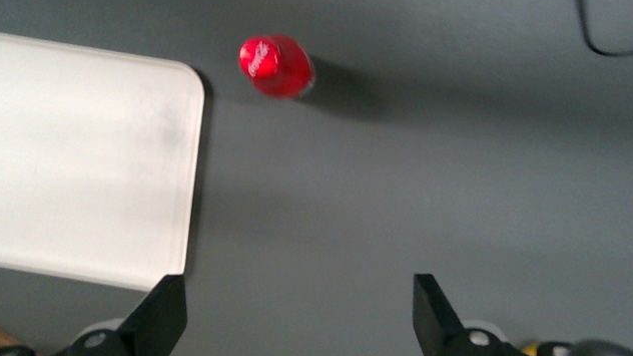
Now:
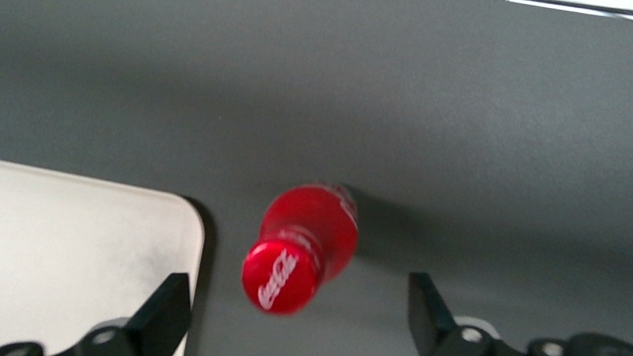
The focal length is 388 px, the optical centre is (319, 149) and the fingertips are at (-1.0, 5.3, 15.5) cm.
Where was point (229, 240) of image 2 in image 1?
[224, 98]
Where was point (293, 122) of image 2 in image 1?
[267, 7]
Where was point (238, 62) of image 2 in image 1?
out of view
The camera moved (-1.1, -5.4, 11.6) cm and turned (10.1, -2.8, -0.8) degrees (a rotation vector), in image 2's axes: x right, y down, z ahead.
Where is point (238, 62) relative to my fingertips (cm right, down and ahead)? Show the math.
Same point in image 1: out of view, so can't triangulate
Depth by eye ≈ 30.6 cm
Right of the camera = (x − centre x) × depth ÷ focal length = (238 − 319) × 30.6 ÷ 388 = -6.4 cm
Down from the camera = (y − centre y) × depth ÷ focal length = (62 − 149) × 30.6 ÷ 388 = -6.9 cm
Offset = (right, down, depth) − fingertips = (-6.4, -6.9, 30.6) − (-1.0, 5.3, 15.5) = (-5.4, -12.2, 15.1) cm
Would closing now pinch that exact spot? no
